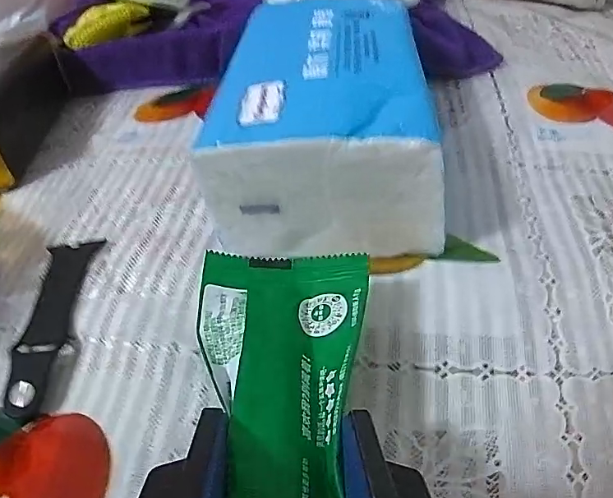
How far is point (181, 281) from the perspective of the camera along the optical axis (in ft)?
0.664

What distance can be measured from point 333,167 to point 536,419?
0.352 ft

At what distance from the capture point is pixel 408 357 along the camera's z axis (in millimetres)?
165

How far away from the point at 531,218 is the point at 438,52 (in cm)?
13.6

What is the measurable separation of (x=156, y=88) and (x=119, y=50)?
0.040 m

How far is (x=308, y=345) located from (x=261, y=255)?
73 millimetres

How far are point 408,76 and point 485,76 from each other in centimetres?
14.1

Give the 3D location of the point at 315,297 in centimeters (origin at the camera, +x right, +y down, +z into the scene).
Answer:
(0.3, 1.4, 15.1)

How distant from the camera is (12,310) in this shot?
202mm

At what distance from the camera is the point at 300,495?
10.9 cm

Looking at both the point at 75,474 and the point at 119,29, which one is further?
the point at 119,29

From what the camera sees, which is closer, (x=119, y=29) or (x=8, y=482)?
(x=8, y=482)

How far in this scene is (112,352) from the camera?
0.594 feet

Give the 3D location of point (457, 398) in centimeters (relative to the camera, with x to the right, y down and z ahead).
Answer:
(4.9, 4.7, 15.2)

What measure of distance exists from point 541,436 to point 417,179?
9.5cm

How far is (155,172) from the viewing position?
0.266 metres

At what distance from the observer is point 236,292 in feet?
0.496

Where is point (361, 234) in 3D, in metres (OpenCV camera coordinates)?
(0.021, -0.006, 0.193)

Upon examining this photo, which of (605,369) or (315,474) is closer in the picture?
(315,474)

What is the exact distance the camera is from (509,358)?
0.160m

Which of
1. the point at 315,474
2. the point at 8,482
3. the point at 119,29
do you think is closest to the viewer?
the point at 315,474

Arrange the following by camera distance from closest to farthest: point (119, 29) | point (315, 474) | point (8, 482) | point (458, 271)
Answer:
point (315, 474)
point (8, 482)
point (458, 271)
point (119, 29)

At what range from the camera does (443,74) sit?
297mm
